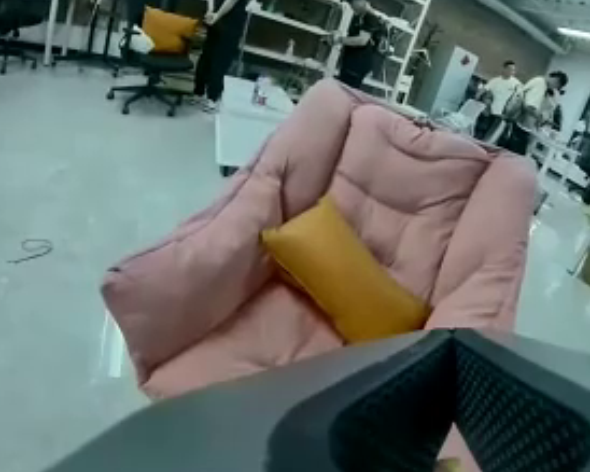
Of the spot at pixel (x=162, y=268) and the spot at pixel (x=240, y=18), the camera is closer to the spot at pixel (x=162, y=268).
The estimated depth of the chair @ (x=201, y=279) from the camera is 58.0 centimeters.
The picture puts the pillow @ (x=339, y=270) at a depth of 65.2 centimeters.
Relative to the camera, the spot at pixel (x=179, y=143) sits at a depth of 241.7 centimeters.
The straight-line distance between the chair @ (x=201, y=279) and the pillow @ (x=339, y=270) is 24.7 centimeters.
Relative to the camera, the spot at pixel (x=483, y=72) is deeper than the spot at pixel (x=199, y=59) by 129.8 centimeters.
